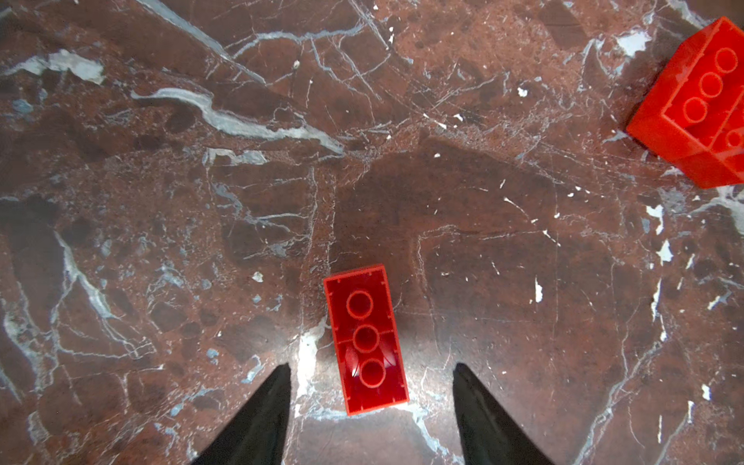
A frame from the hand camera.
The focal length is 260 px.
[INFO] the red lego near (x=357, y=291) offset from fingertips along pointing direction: 4 centimetres
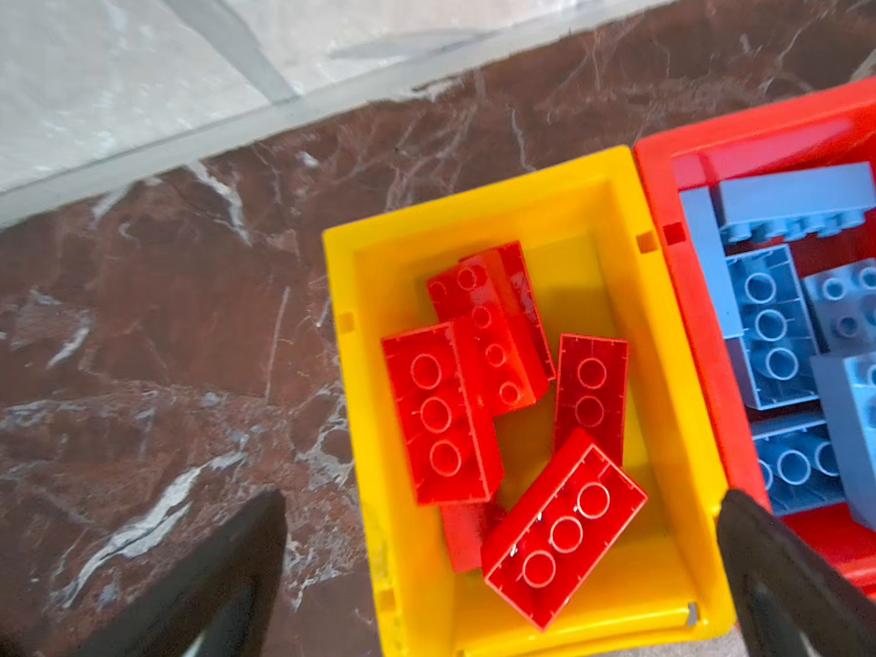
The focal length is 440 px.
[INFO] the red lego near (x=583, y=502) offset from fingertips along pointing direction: 5 centimetres
